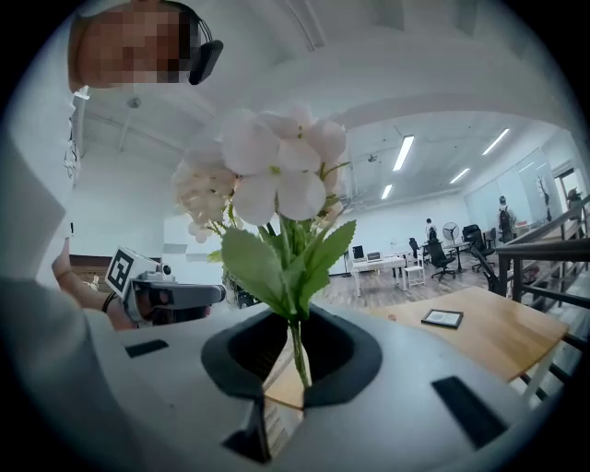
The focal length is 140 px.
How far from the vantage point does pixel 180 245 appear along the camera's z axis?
194.5 cm

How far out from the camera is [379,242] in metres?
5.288

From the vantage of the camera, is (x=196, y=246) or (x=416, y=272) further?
(x=416, y=272)

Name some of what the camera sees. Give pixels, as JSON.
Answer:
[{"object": "flowers", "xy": [275, 171]}]

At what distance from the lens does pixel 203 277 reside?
2.331 metres

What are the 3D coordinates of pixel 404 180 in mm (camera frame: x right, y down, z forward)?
(4553, -2227, 4693)

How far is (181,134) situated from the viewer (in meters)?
1.500

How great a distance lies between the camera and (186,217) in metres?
2.113

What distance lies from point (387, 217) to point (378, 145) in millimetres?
3311

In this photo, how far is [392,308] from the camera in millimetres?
770

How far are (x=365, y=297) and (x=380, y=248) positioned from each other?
3.237 m

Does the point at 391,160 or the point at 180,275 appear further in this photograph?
the point at 391,160

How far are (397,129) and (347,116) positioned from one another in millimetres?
2958

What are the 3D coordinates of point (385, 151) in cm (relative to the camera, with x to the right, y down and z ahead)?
(254.8, -230.4, 315.0)

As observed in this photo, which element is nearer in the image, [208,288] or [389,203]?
[208,288]

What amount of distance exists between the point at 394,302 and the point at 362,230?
3.904 meters

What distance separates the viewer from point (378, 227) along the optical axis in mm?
5359

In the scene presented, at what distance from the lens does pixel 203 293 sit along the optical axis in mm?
160
